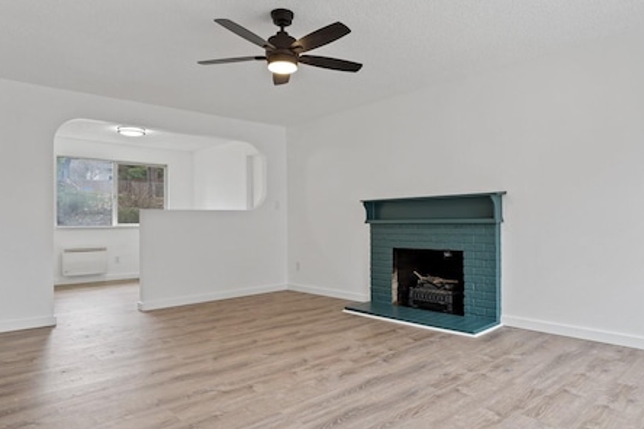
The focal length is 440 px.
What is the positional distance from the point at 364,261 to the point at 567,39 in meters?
3.12

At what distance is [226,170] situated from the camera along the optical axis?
8438 mm

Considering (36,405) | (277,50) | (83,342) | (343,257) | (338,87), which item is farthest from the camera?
(343,257)

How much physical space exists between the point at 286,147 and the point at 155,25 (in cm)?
352

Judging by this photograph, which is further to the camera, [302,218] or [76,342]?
[302,218]

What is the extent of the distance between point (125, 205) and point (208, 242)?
3388 mm

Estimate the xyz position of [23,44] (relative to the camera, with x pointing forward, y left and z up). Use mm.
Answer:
(3549, 2282, 1296)

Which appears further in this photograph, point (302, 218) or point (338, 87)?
point (302, 218)

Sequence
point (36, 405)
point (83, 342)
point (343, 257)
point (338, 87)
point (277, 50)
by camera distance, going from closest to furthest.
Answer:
point (36, 405)
point (277, 50)
point (83, 342)
point (338, 87)
point (343, 257)

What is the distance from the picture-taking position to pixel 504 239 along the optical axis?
4.11m

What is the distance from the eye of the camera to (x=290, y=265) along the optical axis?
21.7 feet

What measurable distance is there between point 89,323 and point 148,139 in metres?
4.21

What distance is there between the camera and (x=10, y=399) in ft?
8.35

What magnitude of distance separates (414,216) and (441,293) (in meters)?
0.89

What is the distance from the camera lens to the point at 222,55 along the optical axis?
149 inches

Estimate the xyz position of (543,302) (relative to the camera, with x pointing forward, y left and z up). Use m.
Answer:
(3.81, -1.99, -0.79)

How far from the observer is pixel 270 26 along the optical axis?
324 centimetres

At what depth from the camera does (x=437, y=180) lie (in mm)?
4712

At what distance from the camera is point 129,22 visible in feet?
10.5

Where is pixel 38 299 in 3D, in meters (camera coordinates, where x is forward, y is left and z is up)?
(4.44, 2.82, -0.86)

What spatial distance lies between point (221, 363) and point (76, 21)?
259 centimetres

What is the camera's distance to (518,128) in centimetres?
404
